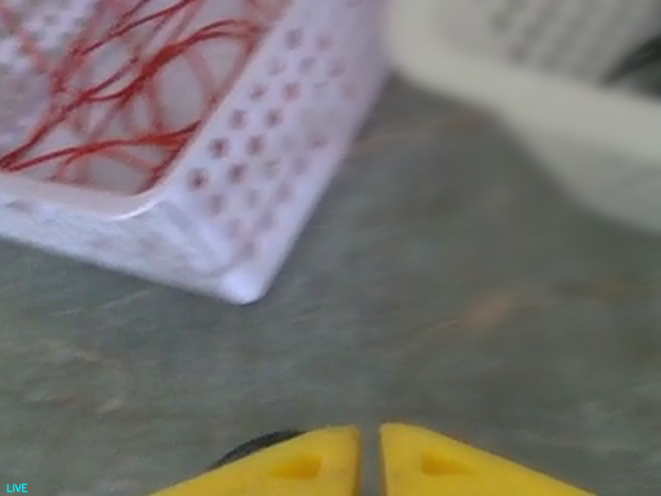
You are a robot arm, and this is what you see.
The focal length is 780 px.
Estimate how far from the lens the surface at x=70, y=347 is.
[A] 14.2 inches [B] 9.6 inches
[A]
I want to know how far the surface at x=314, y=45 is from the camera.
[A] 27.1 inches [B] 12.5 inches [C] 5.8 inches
[B]
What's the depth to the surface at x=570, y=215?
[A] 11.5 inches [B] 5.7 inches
[A]
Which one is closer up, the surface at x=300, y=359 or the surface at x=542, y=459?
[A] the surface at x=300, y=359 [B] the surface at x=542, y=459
[B]
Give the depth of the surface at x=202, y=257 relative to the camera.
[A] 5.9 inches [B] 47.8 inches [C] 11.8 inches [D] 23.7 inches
[C]
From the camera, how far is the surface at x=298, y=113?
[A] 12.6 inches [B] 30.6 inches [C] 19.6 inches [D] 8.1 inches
[A]
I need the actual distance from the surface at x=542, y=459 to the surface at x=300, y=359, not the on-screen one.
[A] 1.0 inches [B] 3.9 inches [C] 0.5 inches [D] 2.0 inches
[B]
